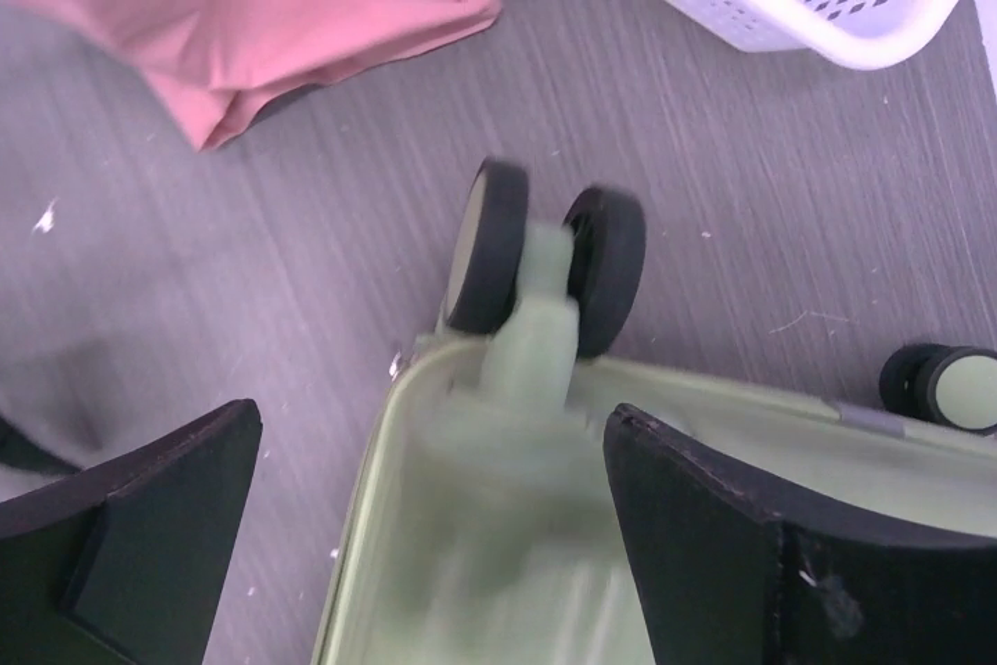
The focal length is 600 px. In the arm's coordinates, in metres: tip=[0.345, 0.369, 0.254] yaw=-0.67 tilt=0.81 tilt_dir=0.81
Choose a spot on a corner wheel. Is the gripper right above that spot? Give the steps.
Corner wheel: pixel (607, 270)
Where the gripper would land: (398, 343)
Gap right in the image ≈ 0.050 m
Gap up in the image ≈ 0.036 m
Image right, in the arm's axes = (cos(yaw), sin(yaw)) = (cos(-0.67), sin(-0.67)) = (0.784, -0.621)
Image up, in the arm's axes = (-sin(yaw), cos(yaw)) = (0.621, 0.784)
Move = gap right × image right + gap up × image up = 0.050 × (0.784, -0.621) + 0.036 × (0.621, 0.784) = (0.062, -0.003) m
New position = tip + move = (0.345, 0.369) + (0.062, -0.003) = (0.407, 0.366) m
Distance to move = √(0.062² + (-0.003)²) = 0.062 m
Lined up (within 0.02 m)? 0.062 ≥ 0.02, so no
